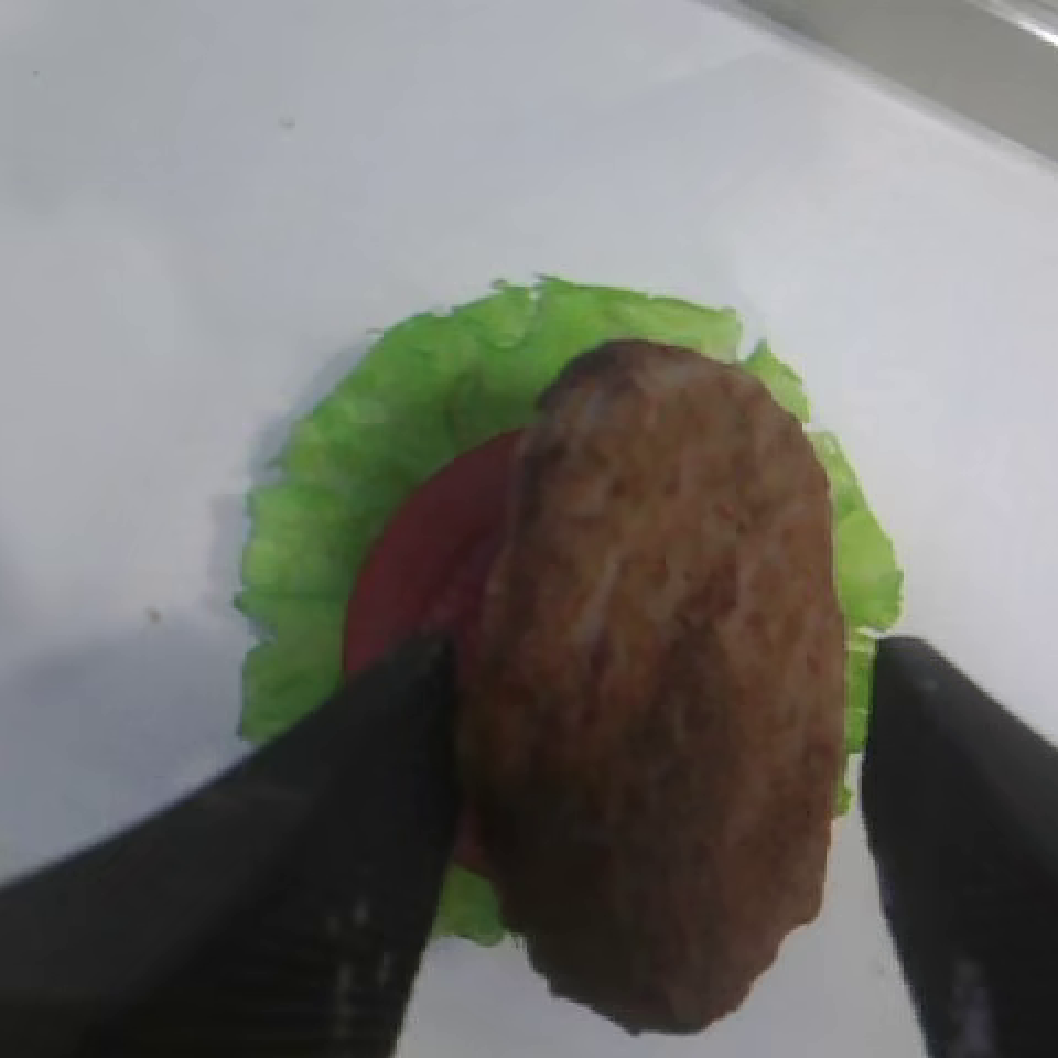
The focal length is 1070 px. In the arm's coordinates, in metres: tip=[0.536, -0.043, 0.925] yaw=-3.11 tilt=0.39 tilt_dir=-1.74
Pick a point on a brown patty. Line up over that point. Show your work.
Brown patty: at (662, 662)
Spot straight below the gripper: (668, 716)
Gap right in the image ≈ -0.001 m
Gap up in the image ≈ 0.008 m
Image right, in the arm's axes = (cos(yaw), sin(yaw)) = (cos(-3.11), sin(-3.11)) = (-1.000, -0.032)
Image up, in the arm's axes = (-sin(yaw), cos(yaw)) = (0.032, -1.000)
Move = gap right × image right + gap up × image up = -0.001 × (-1.000, -0.032) + 0.008 × (0.032, -1.000) = (0.001, -0.008) m
New position = tip + move = (0.536, -0.043) + (0.001, -0.008) = (0.537, -0.051) m
Distance to move = √(0.001² + (-0.008)²) = 0.008 m
Lined up already (within 0.02 m)? 0.008 < 0.02, so yes
